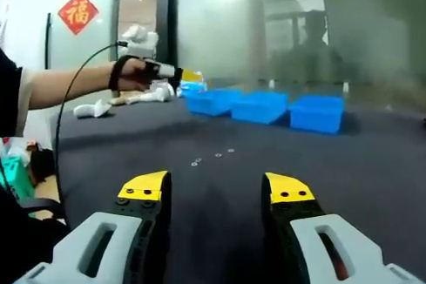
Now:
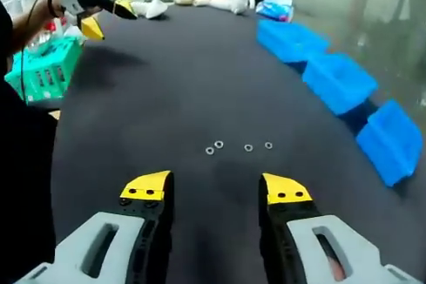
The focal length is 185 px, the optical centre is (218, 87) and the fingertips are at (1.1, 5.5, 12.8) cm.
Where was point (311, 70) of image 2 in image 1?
[236, 107]
